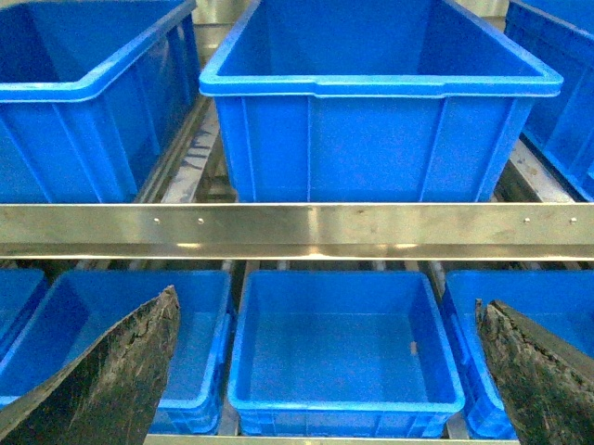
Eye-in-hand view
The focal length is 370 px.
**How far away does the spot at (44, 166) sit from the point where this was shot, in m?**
About 0.434 metres.

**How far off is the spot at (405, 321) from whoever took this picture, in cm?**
About 87.9 centimetres.

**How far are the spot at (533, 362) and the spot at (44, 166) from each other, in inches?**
About 20.1 inches.

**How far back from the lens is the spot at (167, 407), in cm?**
About 63.3 centimetres.

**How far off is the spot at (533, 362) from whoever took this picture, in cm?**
About 8.0 centimetres.

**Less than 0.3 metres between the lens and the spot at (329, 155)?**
No.

